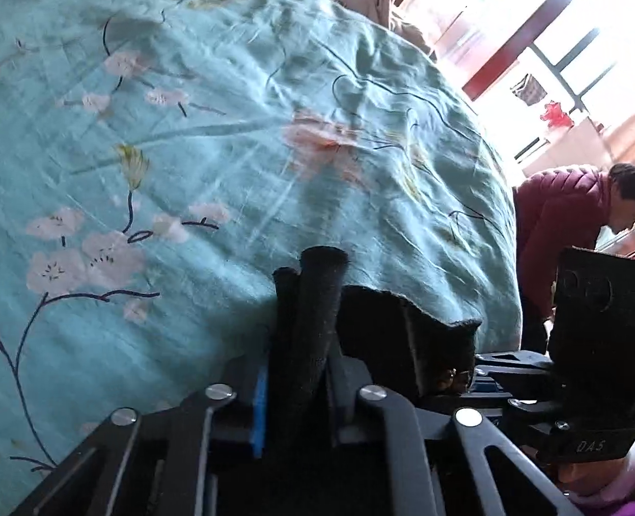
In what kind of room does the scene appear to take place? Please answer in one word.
Bedroom
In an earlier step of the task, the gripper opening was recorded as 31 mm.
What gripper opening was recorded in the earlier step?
31 mm
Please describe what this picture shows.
A black gripper is positioned at a piece of dark fabric over a teal floral textile, while a person in a maroon jacket is visible near the right edge.
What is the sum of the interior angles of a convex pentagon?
The interior angles of a convex pentagon sum to 540 degrees.
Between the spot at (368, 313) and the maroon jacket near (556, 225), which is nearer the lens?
The spot at (368, 313).
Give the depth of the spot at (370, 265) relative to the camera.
About 16.5 centimetres.
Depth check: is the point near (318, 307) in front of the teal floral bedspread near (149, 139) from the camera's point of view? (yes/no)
Yes.
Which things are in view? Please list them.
In view are a teal floral textile, black gripper parts, dark fabric, a person in a maroon jacket, a window and a red object.
